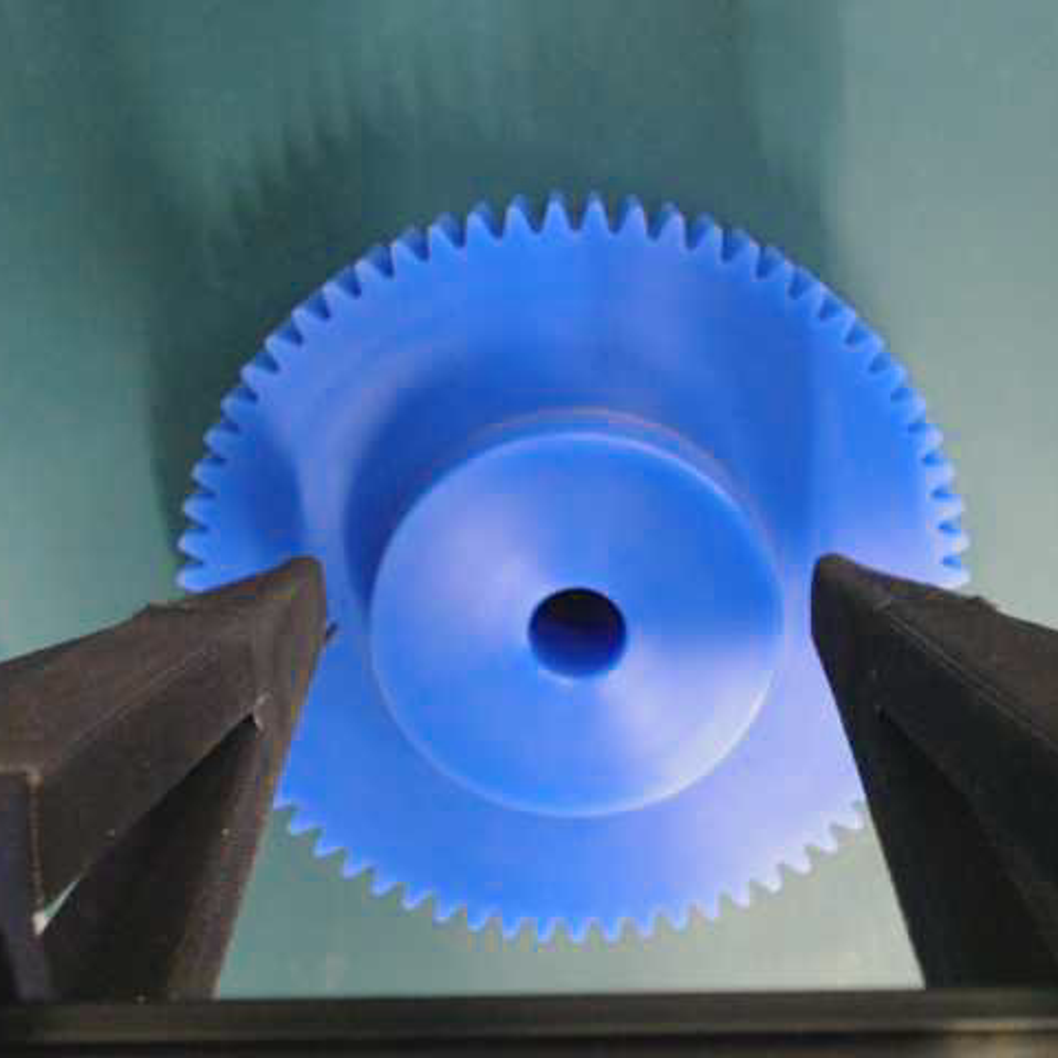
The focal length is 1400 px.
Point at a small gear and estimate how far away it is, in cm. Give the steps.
Pixel: (574, 635)
Opposite edges: (432, 225), (737, 902)
Size in pixels = sqrt((737 - 432)^2 + (902 - 225)^2) = 743 px
True size: about 10.2 cm
Depth = focal length * true size / size in pixels = 1400 * 10.2 / 743 = 19.2 cm
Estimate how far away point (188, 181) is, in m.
0.179
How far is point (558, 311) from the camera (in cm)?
17.0
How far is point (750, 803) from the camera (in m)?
0.191
